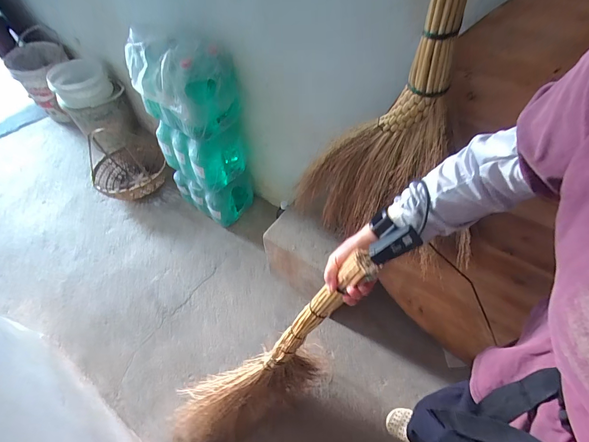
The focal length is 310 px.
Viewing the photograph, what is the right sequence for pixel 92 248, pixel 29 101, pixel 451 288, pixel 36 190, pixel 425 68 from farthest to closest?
pixel 29 101, pixel 36 190, pixel 92 248, pixel 451 288, pixel 425 68

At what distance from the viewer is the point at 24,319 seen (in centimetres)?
117.6

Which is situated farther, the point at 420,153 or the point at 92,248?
the point at 92,248

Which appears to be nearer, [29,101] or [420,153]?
[420,153]

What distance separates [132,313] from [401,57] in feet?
4.36

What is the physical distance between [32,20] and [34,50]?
0.563 ft

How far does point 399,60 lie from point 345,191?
42.4 centimetres

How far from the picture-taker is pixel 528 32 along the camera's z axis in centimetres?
48.6

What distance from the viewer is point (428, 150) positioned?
62.6 cm

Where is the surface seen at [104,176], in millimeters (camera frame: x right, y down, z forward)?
(-952, -221, 1539)

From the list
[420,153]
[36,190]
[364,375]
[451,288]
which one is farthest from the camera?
[36,190]

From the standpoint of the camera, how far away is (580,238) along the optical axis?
0.20m

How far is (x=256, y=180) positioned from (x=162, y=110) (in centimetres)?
47.9

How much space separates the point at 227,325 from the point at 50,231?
98.4 centimetres

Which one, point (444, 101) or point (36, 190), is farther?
point (36, 190)

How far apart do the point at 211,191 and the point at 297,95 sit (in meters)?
0.55

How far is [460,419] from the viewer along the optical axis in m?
0.36

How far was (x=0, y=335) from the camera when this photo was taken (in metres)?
0.87

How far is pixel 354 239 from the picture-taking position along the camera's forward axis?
0.50 meters

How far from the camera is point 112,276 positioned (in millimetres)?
1336

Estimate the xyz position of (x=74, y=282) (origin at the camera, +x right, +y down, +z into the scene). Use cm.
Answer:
(-93.0, 26.0, 129.6)

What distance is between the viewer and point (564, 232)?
0.721ft

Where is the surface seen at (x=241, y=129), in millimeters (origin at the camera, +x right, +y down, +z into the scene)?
(-205, -357, 1197)
